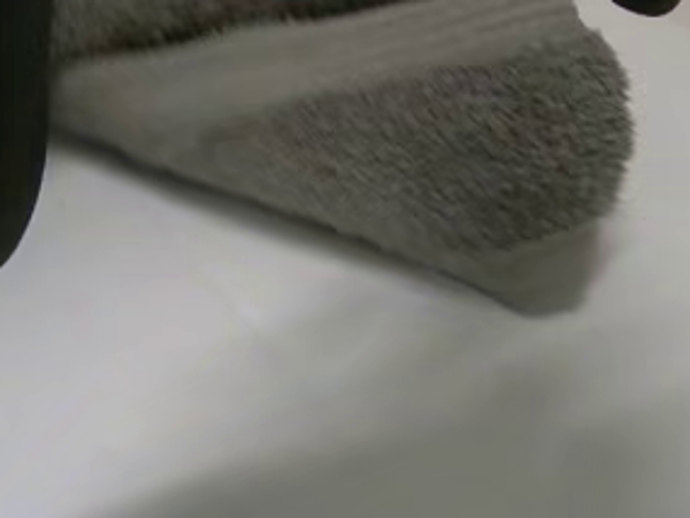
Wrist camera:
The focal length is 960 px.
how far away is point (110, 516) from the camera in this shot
About 19.4 centimetres
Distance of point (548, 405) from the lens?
About 24.3 centimetres
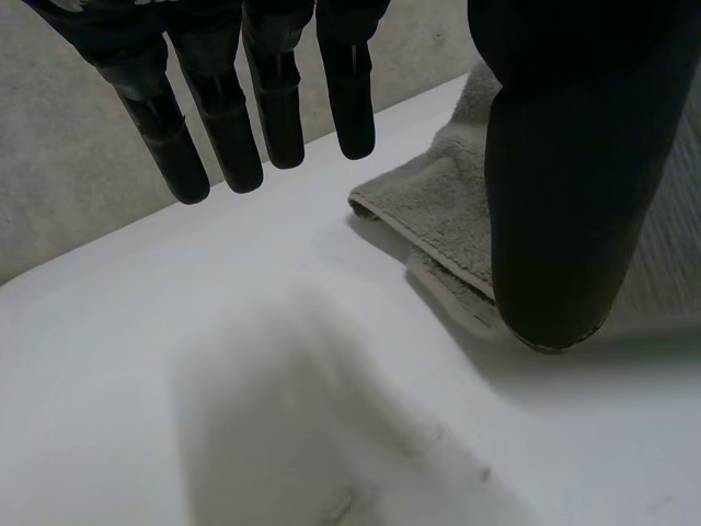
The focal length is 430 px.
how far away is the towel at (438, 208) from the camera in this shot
About 27.5 centimetres
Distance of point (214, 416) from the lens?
About 21.7 centimetres
